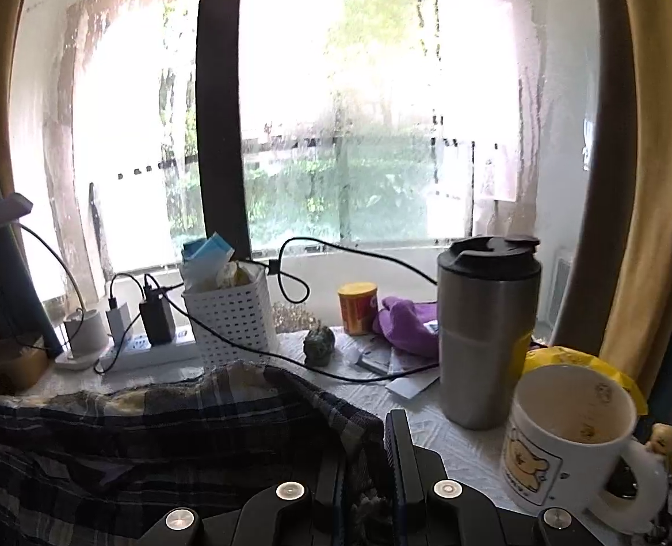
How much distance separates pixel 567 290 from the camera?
50.9 cm

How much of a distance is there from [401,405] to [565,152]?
1.693ft

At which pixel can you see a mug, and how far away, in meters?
[572,445], 0.156 meters

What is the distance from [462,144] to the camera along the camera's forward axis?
0.502 m

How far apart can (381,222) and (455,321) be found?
0.292m

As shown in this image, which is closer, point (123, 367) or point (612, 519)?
point (612, 519)

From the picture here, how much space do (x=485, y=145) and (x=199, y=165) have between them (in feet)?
1.417

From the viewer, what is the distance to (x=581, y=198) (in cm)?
51.9

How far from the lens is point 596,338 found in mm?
472

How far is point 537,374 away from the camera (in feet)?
0.748

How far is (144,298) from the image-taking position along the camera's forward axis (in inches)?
18.11

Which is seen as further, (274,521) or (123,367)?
(123,367)

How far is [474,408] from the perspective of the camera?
0.276m

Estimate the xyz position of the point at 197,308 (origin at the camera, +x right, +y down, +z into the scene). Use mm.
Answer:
(-163, 37, 392)

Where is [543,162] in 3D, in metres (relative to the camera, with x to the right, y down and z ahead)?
(0.346, -0.204, 0.512)

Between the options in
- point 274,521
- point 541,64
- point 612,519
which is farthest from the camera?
point 541,64

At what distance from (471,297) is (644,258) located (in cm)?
36.0

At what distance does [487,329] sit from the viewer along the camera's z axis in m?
0.251

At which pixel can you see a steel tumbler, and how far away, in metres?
[485,335], 0.252 metres
